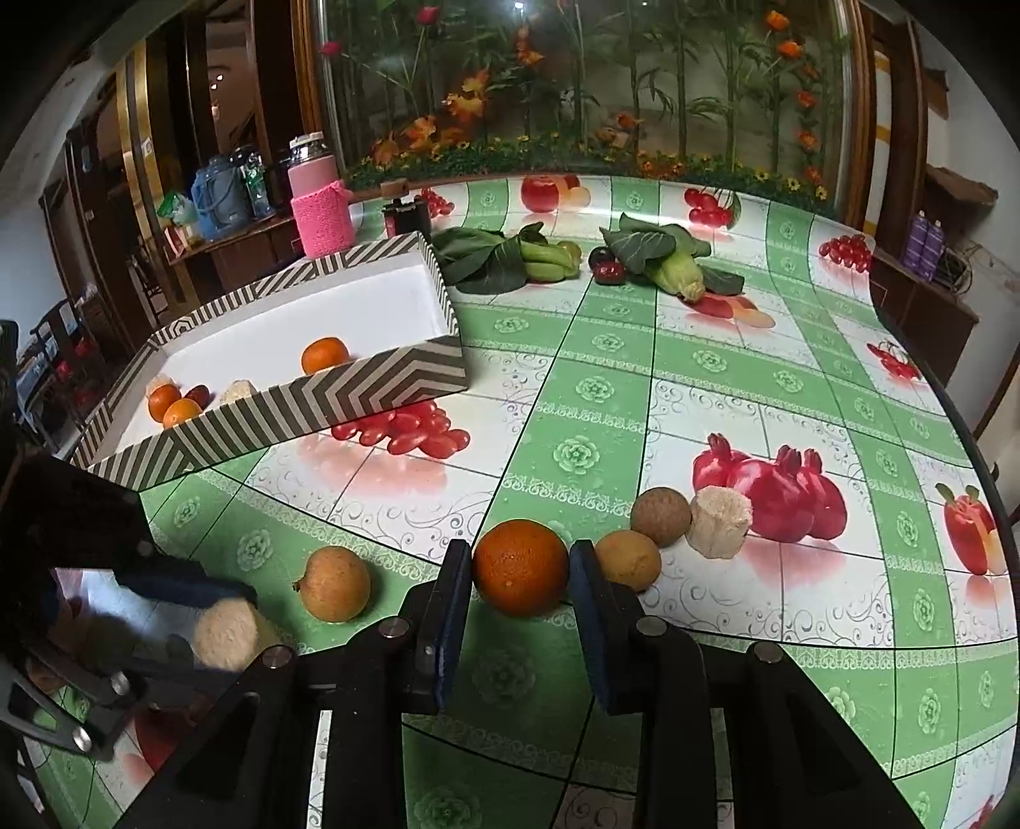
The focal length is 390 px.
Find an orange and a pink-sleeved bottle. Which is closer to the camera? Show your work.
Orange: pixel (520, 568), depth ≈ 11.2 cm
Pink-sleeved bottle: pixel (319, 205), depth ≈ 39.8 cm
Compare the depths: 11.2 < 39.8
Answer: orange
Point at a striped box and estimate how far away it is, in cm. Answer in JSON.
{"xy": [383, 389], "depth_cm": 19.6}
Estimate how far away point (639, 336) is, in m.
0.249
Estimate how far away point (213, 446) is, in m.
0.180
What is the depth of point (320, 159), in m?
0.362
